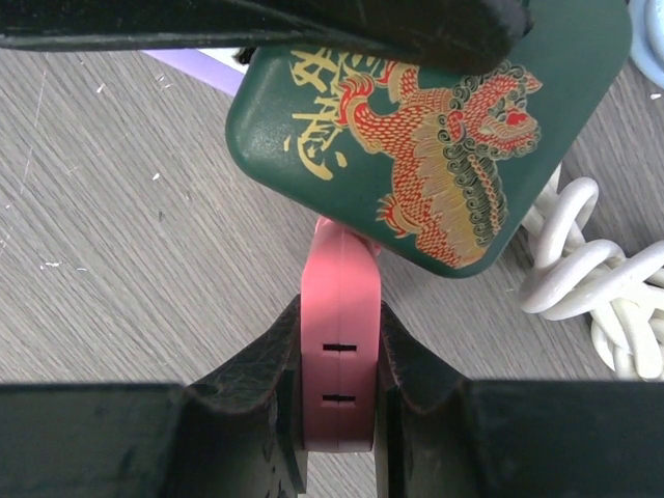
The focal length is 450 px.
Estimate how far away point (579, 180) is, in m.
0.156
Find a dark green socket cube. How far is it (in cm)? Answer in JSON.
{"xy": [415, 150], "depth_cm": 7.6}
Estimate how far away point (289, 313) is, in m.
0.126
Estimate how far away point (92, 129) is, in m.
0.160
